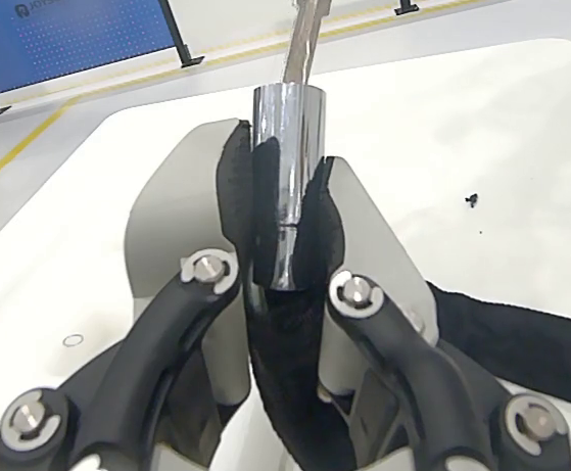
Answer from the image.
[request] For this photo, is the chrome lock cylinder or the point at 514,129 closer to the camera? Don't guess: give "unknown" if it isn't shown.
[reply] the chrome lock cylinder
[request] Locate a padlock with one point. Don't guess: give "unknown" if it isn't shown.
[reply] unknown
